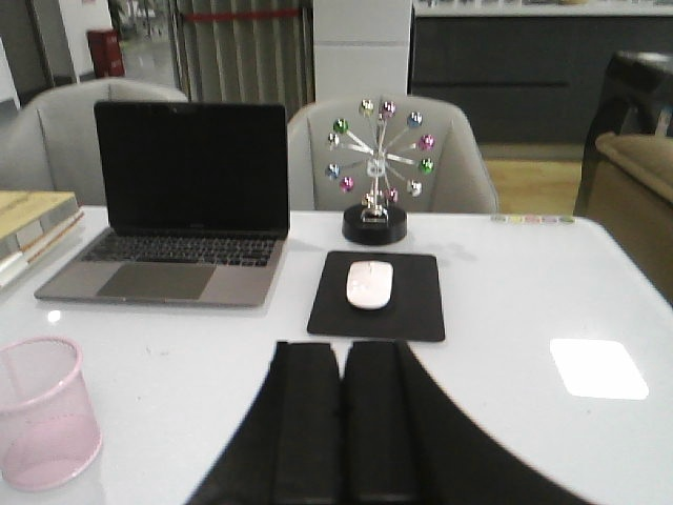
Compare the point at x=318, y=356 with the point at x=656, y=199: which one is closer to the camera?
The point at x=318, y=356
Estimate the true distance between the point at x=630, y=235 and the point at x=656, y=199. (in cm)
13.2 cm
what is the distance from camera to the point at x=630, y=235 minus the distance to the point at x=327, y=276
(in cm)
69.2 cm
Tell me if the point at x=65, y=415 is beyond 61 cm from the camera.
Nope
